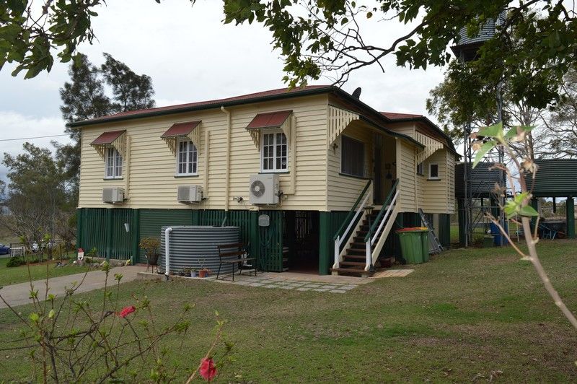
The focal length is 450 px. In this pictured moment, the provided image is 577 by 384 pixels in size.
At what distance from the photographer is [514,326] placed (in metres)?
6.27

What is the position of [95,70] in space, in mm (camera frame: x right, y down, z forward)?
(-16089, -10135, 37406)

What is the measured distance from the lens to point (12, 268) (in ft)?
68.1

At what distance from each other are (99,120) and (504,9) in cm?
1512

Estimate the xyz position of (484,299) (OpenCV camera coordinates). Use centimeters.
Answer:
(351, 193, 804)

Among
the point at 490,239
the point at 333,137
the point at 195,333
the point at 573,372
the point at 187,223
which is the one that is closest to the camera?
the point at 573,372

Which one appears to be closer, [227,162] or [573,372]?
[573,372]

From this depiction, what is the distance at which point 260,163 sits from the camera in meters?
13.5

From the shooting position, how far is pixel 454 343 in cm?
555

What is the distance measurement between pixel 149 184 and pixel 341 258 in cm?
762

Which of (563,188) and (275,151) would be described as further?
(563,188)

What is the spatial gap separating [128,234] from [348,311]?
1149cm

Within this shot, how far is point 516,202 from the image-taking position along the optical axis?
1.33 meters

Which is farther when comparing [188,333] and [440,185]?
[440,185]

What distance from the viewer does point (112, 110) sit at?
123 feet

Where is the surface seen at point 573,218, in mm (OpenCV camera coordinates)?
(11775, 1089, 18562)

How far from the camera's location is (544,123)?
99.2 feet

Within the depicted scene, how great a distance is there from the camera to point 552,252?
13469 mm

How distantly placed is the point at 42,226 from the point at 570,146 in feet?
114

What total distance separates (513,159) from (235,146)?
1306 centimetres

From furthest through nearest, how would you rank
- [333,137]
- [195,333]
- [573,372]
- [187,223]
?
[187,223], [333,137], [195,333], [573,372]

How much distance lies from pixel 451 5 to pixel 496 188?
5.91 m

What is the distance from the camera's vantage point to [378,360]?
16.4 ft
